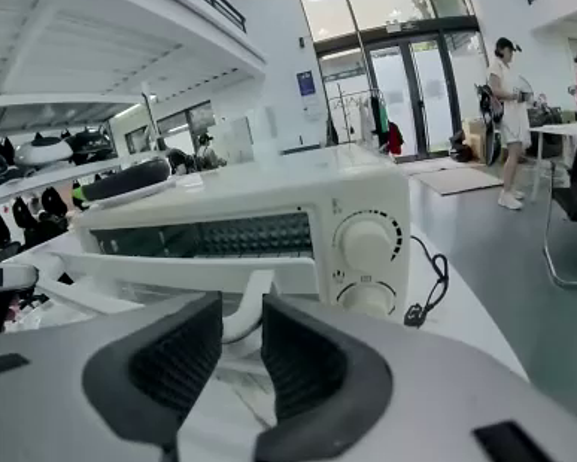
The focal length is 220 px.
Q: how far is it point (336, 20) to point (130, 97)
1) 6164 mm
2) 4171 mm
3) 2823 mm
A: 2)
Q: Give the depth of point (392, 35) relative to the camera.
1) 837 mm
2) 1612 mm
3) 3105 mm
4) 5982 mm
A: 3)
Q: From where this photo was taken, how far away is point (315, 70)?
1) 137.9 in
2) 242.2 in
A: 1)
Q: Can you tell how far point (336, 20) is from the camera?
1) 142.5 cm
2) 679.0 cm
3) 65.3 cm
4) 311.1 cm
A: 4)
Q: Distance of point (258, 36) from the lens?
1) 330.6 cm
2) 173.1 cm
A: 1)
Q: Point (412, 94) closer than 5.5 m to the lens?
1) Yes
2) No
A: 1)
